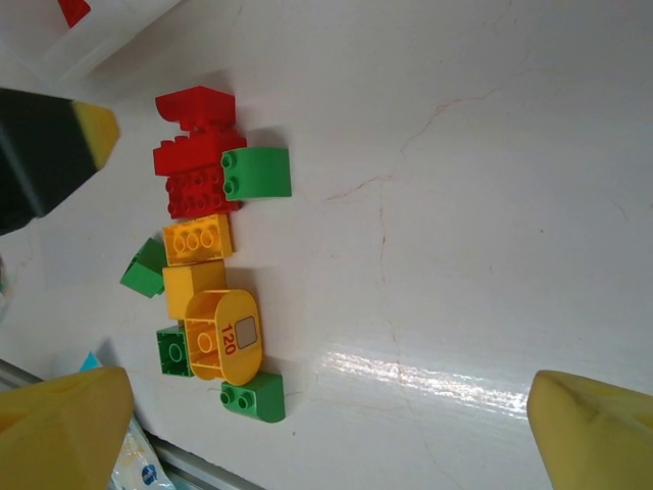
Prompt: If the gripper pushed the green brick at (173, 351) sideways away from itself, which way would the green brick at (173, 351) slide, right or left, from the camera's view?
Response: left

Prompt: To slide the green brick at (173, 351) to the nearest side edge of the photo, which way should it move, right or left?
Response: left

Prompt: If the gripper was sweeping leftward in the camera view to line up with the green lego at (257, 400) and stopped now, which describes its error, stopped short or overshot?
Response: stopped short

